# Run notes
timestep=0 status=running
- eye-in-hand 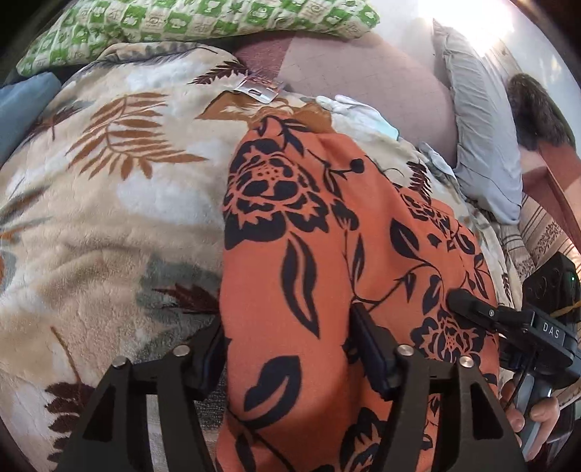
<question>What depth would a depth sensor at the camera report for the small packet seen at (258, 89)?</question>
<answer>10.5 inches</answer>
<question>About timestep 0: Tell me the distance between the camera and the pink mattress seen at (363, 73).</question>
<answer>12.0 inches</answer>
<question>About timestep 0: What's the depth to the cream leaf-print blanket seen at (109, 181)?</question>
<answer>5.0 inches</answer>
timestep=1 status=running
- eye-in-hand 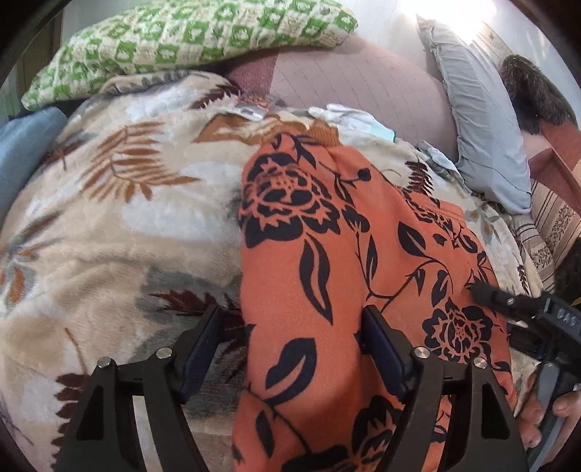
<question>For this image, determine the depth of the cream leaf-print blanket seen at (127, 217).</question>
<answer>6.1 inches</answer>
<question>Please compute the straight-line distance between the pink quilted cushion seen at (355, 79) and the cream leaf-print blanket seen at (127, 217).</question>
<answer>17.2 inches</answer>
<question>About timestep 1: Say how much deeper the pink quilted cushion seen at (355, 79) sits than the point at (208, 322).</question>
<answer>9.0 inches</answer>
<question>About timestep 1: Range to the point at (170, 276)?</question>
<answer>5.7 inches</answer>
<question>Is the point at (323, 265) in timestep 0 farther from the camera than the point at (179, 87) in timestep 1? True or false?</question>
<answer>false</answer>
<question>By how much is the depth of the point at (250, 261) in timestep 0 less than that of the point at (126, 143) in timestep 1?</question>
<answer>4.3 inches</answer>
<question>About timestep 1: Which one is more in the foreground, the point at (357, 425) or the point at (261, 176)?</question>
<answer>the point at (357, 425)</answer>
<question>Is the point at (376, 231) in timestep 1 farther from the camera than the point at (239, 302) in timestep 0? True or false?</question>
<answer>true</answer>
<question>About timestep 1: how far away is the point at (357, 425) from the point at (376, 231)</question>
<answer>4.5 inches</answer>
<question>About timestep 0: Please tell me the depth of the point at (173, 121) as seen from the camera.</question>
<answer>7.2 inches</answer>
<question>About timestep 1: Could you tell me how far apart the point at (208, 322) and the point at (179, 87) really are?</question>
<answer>15.1 inches</answer>
